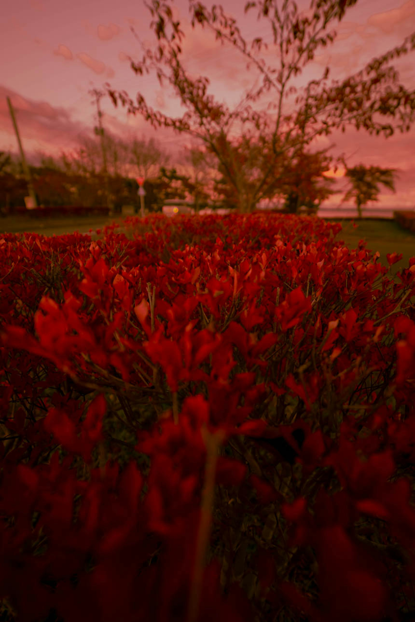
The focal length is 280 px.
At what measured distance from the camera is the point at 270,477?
1.32 metres

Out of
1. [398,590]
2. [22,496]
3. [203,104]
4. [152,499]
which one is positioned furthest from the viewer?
[203,104]

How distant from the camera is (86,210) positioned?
3175 cm

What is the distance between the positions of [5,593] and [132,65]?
942 centimetres

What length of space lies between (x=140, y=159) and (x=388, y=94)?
4535 centimetres

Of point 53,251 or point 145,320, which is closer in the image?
point 145,320

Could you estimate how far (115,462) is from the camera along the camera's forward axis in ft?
3.10

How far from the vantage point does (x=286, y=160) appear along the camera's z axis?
11.2 meters

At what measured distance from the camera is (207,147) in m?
9.89

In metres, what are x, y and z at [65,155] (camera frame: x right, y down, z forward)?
(-24.47, -26.72, 47.44)

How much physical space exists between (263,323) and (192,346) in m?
0.69

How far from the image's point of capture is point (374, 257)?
6.90ft

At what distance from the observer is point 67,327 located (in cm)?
96

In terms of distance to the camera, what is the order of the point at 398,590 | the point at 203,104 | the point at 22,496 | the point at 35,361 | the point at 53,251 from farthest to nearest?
the point at 203,104, the point at 53,251, the point at 35,361, the point at 398,590, the point at 22,496

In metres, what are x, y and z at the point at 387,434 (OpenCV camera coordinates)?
(0.68, 0.46, 1.04)

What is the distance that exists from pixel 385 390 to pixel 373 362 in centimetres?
18

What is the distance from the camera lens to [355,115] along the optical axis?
23.7ft

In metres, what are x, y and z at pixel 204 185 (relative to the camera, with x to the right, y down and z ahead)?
(-0.36, -16.97, 37.16)

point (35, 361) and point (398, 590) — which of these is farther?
point (35, 361)

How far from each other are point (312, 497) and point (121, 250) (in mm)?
2689

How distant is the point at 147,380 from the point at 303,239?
3.40m

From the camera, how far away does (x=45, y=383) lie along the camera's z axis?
1574mm
